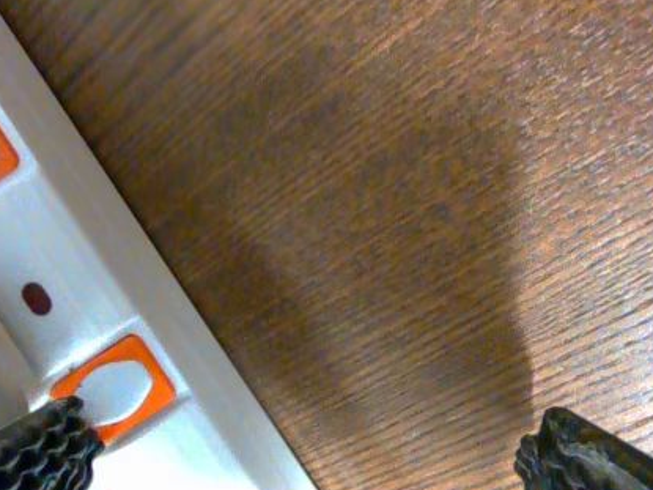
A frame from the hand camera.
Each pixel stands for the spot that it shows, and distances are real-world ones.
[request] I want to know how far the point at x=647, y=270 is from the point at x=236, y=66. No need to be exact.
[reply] Approximately 9 centimetres.
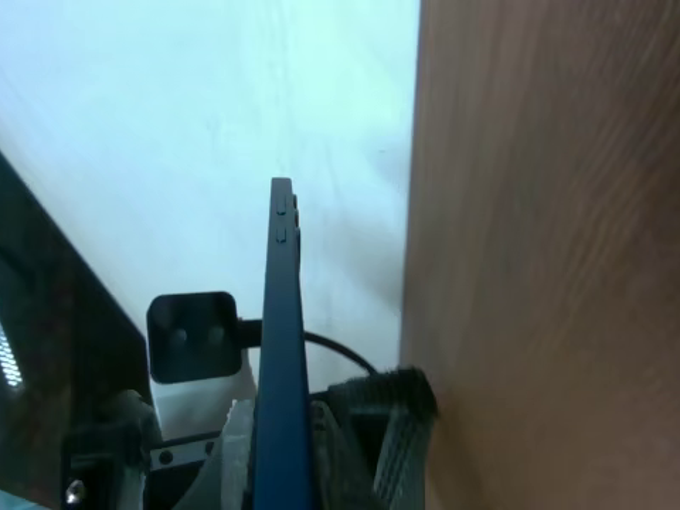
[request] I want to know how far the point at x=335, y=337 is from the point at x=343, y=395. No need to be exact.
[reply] Approximately 58 centimetres.
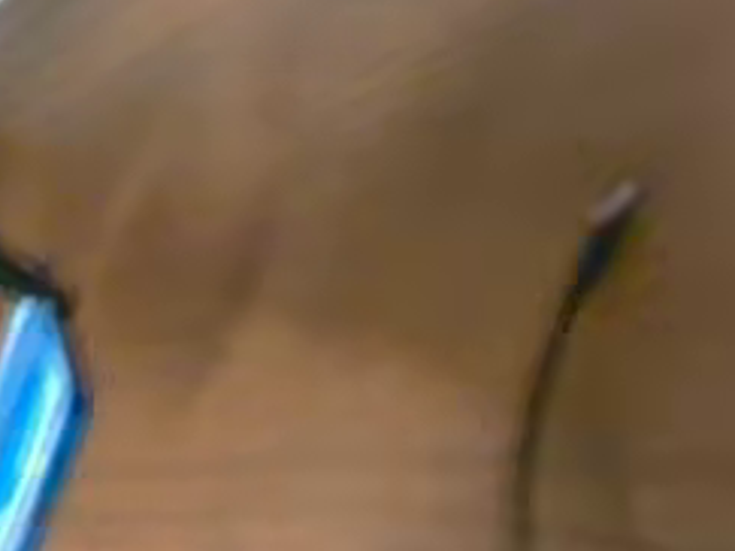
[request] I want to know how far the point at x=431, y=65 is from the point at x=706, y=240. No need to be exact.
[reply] Approximately 13 centimetres.
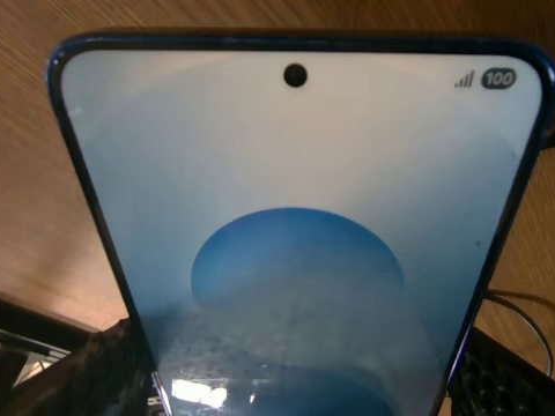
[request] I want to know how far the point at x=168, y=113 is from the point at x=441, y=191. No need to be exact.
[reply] Approximately 5 centimetres.
